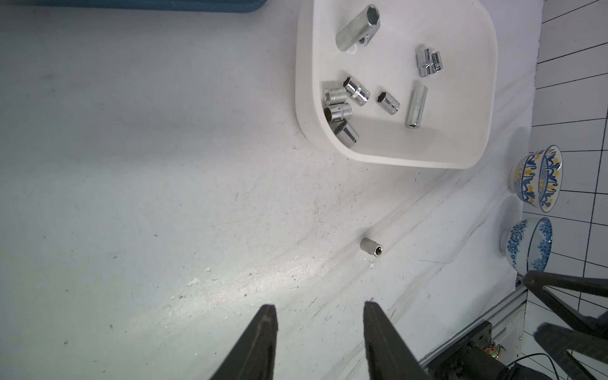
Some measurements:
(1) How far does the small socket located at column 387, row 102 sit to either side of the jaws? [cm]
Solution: 8.8 cm right
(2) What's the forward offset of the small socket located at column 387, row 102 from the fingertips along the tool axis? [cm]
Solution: 20.3 cm
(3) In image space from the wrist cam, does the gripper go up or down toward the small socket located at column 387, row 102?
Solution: up
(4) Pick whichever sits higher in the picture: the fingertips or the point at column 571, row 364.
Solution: the fingertips
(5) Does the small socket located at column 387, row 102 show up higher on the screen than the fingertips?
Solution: yes
